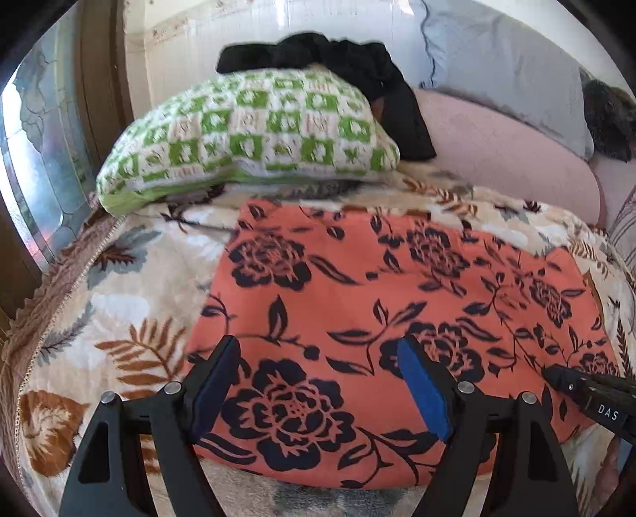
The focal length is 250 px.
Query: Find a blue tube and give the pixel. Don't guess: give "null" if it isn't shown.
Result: null
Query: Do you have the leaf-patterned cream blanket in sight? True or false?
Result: true
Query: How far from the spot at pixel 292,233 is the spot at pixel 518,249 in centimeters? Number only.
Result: 31.4
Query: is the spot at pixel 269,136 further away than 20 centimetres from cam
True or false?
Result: true
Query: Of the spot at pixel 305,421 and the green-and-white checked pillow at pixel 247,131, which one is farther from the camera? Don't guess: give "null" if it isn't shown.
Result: green-and-white checked pillow at pixel 247,131
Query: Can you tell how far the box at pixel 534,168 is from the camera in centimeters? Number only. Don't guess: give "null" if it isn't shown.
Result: null
